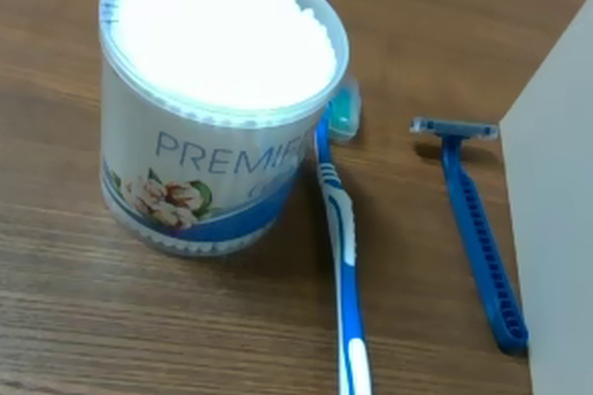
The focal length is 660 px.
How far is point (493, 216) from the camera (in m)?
0.306
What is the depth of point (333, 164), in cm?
28.5
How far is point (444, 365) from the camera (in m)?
0.250
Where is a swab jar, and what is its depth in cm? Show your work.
Location: (220, 33)
Opposite edges: (101, 101), (327, 101)
Size in the image = 327 - 101 = 226 px
Physical size ~ 7.1 cm
Distance from the camera = focal length * physical size / size in the image = 660 * 7.1 / 226 = 20.7 cm
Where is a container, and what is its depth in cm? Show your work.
Location: (198, 156)
Opposite edges: (101, 101), (327, 101)
Size in the image = 327 - 101 = 226 px
Physical size ~ 7.1 cm
Distance from the camera = focal length * physical size / size in the image = 660 * 7.1 / 226 = 20.7 cm
